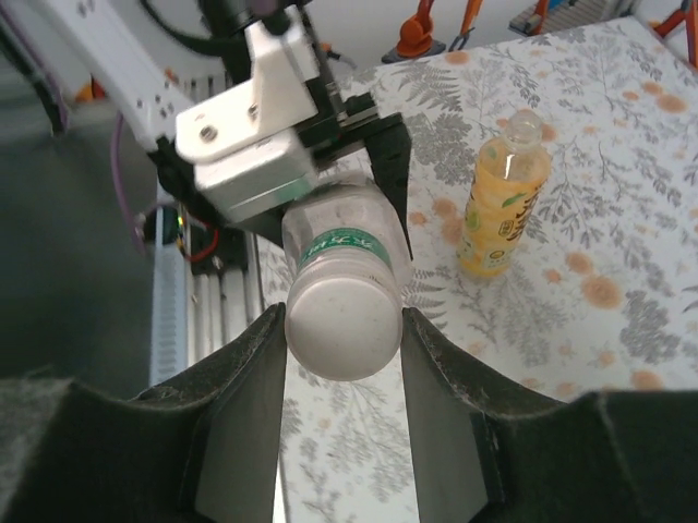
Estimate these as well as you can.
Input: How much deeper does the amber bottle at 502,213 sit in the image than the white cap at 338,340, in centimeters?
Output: 25.0
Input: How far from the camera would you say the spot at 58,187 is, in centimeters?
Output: 64.0
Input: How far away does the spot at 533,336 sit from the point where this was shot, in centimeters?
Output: 46.2
